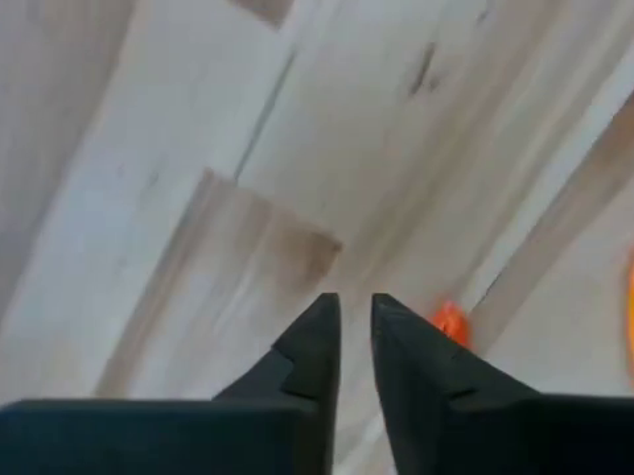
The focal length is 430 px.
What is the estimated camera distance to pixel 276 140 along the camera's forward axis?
0.366ft

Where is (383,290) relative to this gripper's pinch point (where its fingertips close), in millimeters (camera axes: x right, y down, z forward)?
(8, -5, 14)

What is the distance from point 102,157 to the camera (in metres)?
0.111

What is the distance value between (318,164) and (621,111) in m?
0.081

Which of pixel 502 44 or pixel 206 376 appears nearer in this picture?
pixel 502 44

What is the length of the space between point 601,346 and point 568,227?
1.63 inches

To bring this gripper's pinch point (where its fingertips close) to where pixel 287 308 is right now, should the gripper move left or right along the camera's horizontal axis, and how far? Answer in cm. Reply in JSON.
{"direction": "left", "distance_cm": 1.9}

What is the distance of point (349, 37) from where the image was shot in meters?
0.106

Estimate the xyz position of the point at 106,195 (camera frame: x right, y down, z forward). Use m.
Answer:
(-0.056, -0.011, 0.114)

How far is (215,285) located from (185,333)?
0.018 meters

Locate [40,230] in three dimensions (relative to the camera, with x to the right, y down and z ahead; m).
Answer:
(-0.075, -0.002, 0.116)

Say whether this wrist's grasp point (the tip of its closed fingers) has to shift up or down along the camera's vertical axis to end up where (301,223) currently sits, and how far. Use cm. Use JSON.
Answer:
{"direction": "up", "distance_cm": 2.4}

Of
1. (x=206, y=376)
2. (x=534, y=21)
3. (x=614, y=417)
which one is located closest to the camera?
(x=614, y=417)

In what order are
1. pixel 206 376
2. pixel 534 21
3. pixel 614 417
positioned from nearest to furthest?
pixel 614 417 → pixel 534 21 → pixel 206 376

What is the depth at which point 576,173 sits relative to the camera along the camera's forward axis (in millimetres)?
116

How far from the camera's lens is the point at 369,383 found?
5.15 inches

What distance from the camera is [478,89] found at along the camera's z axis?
0.360 ft

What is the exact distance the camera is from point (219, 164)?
0.369 feet

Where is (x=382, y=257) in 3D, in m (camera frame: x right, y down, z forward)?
(0.018, 0.006, 0.120)

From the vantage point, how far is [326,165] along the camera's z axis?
0.113 meters

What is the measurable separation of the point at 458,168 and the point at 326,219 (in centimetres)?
3.8

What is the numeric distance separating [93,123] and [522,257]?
4.80 inches

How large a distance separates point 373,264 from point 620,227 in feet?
0.234

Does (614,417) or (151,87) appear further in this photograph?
(151,87)

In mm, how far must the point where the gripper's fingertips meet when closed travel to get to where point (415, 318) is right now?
24

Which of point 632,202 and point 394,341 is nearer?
point 394,341

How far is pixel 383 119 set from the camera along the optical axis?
11.1cm
